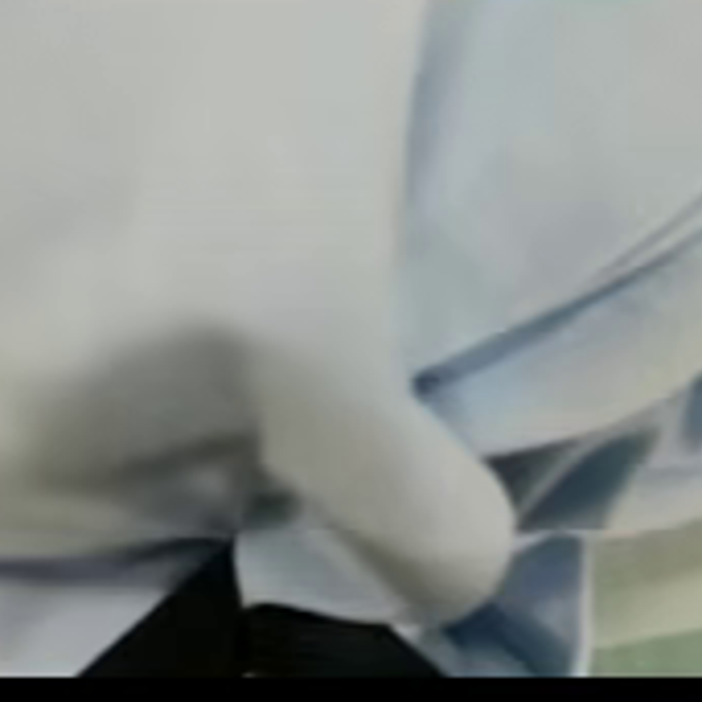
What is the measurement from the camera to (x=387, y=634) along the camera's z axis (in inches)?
5.70

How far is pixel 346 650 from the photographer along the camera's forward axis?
0.449 ft

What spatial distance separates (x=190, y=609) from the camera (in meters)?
0.151

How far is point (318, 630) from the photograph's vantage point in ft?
0.477

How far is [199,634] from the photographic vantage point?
0.141 meters

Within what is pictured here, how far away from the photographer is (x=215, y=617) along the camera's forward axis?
0.487 ft
